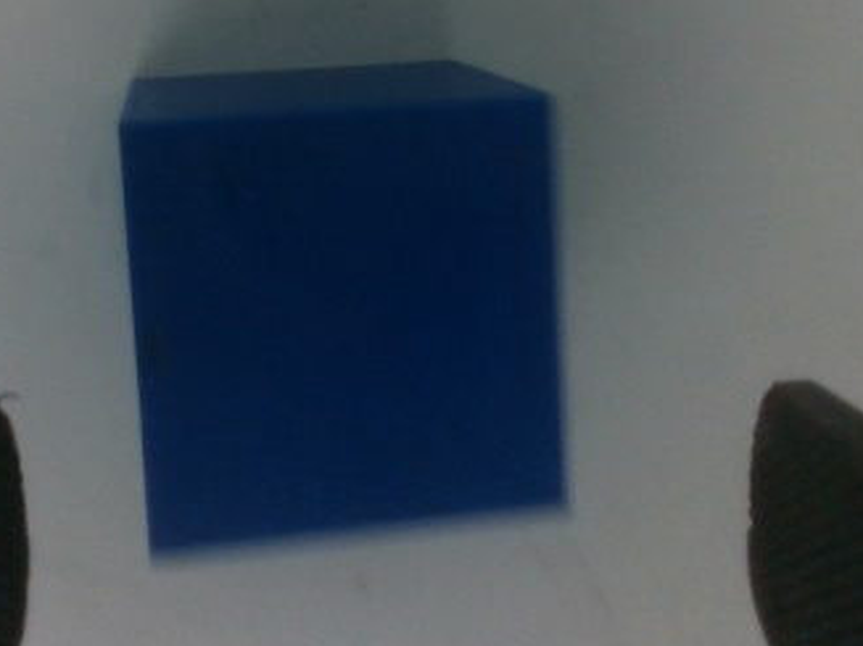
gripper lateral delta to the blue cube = left: 0.004 m
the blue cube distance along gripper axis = 0.022 m
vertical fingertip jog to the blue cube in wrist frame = up: 0.008 m
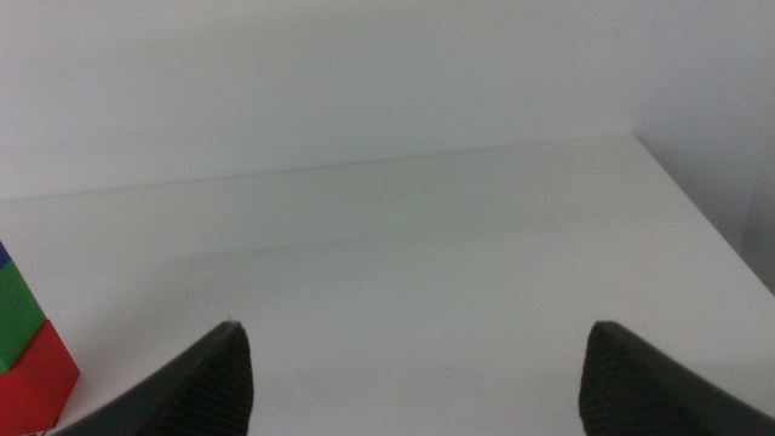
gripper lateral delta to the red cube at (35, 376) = left: 0.227 m
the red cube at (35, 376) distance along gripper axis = 0.186 m
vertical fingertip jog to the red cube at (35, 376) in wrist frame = down: 0.141 m
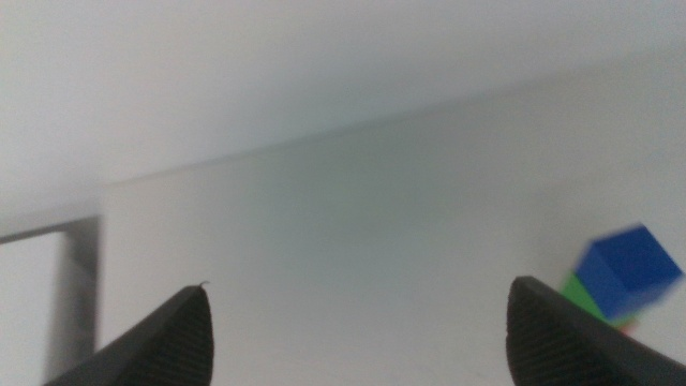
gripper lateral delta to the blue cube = right: 0.219 m
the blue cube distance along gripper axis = 0.232 m
